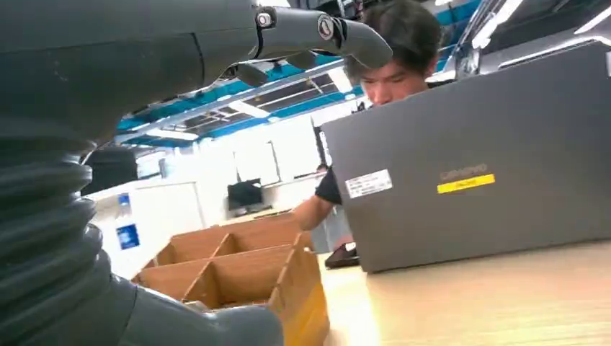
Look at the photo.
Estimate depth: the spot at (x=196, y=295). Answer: Depth: 12.1 in.
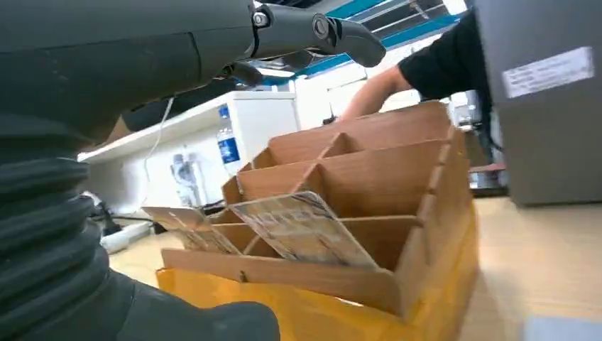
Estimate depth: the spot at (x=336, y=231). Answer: Depth: 4.9 in.
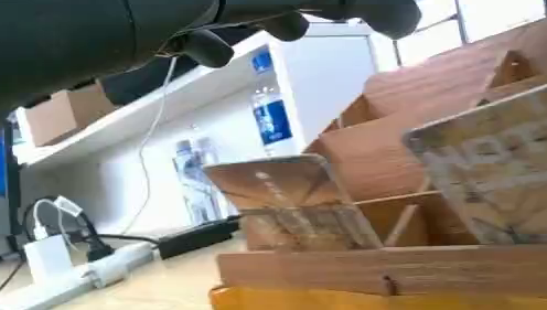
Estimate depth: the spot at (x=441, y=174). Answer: Depth: 4.9 in.
